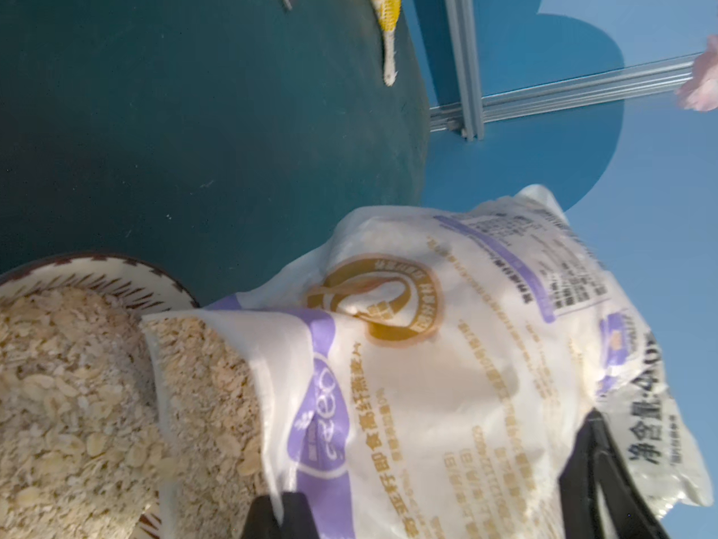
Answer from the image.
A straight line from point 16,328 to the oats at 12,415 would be 23 mm long.
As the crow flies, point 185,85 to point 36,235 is 109 mm.
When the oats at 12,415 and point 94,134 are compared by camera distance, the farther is point 94,134.
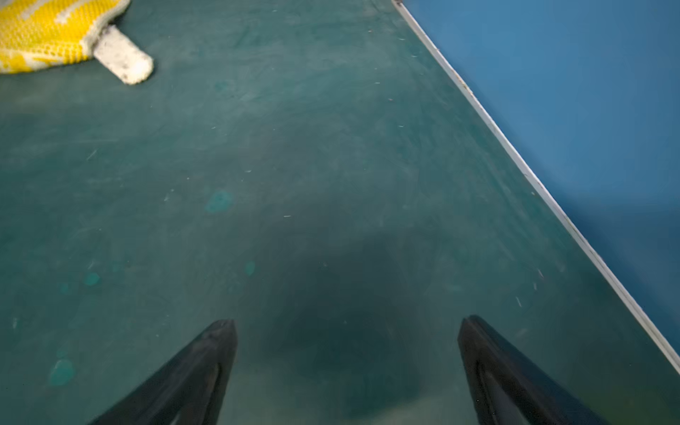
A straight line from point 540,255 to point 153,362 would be 272 mm long.
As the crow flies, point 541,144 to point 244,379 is 286 mm.
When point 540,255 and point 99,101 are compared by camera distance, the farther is point 99,101.
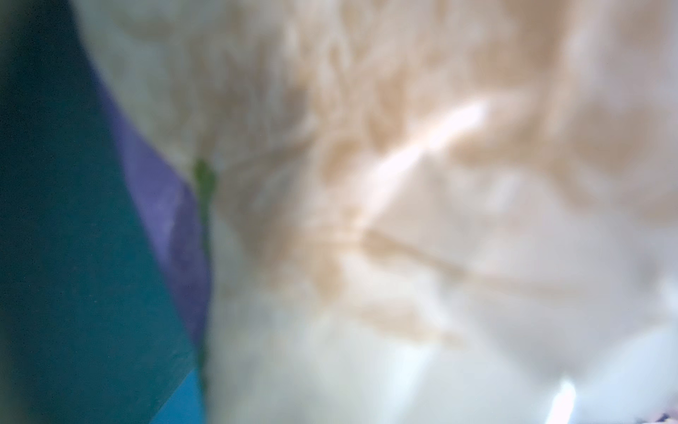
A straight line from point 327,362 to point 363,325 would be 33 mm long.
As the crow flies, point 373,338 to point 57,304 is 207 mm.
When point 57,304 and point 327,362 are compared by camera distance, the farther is point 57,304.
